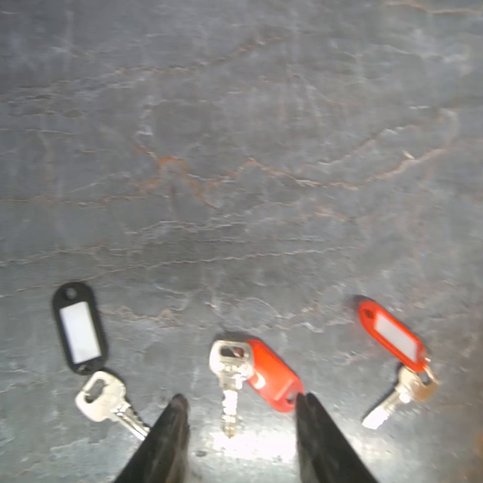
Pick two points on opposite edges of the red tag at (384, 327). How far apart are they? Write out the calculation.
Real size ≈ 5.0 cm
Edge pixels: (359, 306), (427, 364)
Apparent size = √((427 - 359)² + (364 - 306)²) = 89 px
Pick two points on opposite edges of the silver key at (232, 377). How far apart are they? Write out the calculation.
Real size ≈ 5.1 cm
Edge pixels: (230, 340), (236, 431)
Apparent size = √((236 - 230)² + (431 - 340)²) = 91 px
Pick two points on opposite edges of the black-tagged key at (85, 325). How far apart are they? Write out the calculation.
Real size ≈ 2.3 cm
Edge pixels: (58, 333), (101, 322)
Apparent size = √((101 - 58)² + (333 - 322)²) = 44 px
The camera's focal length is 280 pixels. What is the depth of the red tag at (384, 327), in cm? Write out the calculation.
Depth = focal length · real size / apparent size = 280 · 5.0 / 89 = 15.7 cm
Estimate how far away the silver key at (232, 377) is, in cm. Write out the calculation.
Depth = focal length · real size / apparent size = 280 · 5.1 / 91 = 15.7 cm
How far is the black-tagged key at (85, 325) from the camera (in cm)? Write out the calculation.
Depth = focal length · real size / apparent size = 280 · 2.3 / 44 = 14.6 cm
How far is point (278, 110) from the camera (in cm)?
16.8
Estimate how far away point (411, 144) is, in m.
0.176
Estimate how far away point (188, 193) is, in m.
0.162
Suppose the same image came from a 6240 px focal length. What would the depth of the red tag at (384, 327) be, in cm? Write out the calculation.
Depth = focal length · real size / apparent size = 6240 · 5.0 / 89 = 350.6 cm
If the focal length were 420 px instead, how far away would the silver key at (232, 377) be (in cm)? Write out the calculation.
Depth = focal length · real size / apparent size = 420 · 5.1 / 91 = 23.5 cm
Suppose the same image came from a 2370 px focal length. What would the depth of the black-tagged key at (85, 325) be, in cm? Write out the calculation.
Depth = focal length · real size / apparent size = 2370 · 2.3 / 44 = 123.9 cm
